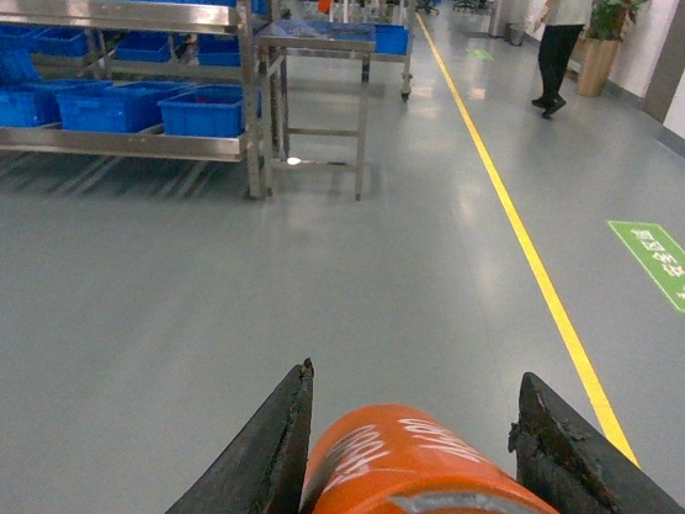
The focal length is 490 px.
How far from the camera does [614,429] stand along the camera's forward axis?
1.389 metres

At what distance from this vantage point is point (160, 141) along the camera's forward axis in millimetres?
2294

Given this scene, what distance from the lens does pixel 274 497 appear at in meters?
0.070

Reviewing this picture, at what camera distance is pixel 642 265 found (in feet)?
7.150

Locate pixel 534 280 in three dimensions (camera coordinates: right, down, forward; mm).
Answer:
(794, 98, 2027)

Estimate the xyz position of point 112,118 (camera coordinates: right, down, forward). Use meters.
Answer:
(-1.065, -0.640, 2.323)

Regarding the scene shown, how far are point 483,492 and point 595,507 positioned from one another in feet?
0.049

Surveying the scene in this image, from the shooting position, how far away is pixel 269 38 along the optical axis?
221.6 centimetres

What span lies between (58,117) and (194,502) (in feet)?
9.594

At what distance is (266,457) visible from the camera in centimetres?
7.0

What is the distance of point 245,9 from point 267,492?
2.329m

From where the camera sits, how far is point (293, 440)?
0.247ft

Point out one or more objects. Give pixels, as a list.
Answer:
- orange cap (426, 478)

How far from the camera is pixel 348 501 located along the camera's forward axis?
0.073 meters
